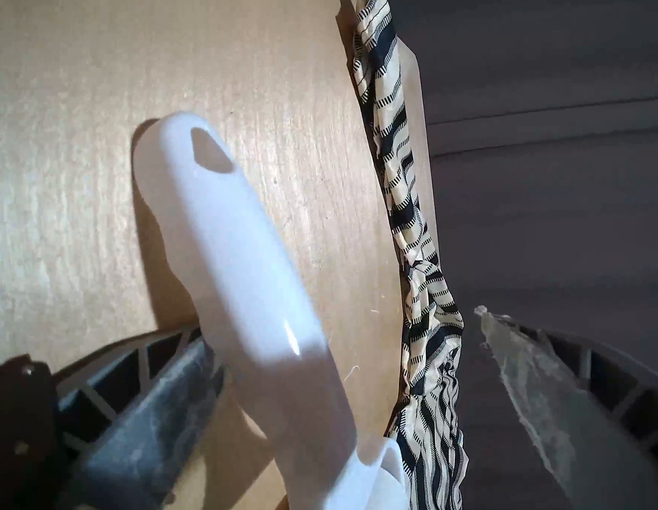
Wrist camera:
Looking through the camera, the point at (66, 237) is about 3 inches away.
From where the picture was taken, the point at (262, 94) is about 6 inches away.
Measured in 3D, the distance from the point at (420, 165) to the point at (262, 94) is 11 inches.
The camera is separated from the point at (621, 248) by 33 inches.
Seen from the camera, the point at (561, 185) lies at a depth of 34 inches.
